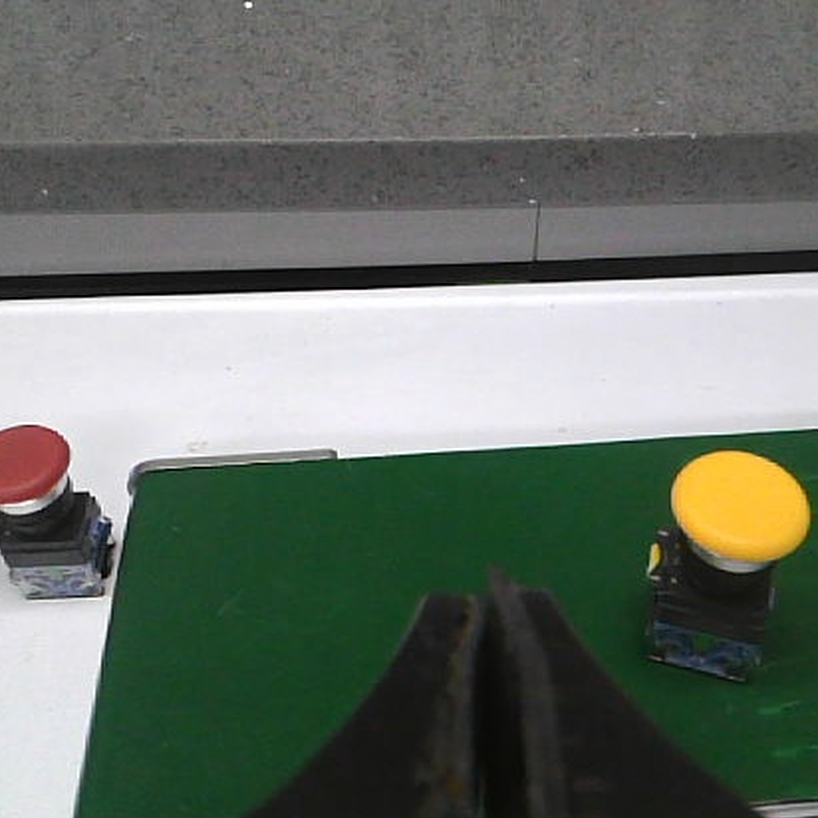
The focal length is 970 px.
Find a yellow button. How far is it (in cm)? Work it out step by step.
Location: (741, 505)
Endpoints: (674, 507), (809, 507)
Span in pixels = 809 − 674 = 135 px
Physical span ≈ 4.0 cm
Distance from the camera = focal length × physical span ÷ span in pixels = 970 × 4.0 ÷ 135 = 28.7 cm
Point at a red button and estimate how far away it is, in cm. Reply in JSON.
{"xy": [16, 465], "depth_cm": 36.8}
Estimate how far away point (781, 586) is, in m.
0.35
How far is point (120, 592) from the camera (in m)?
0.34
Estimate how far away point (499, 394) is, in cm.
50.6
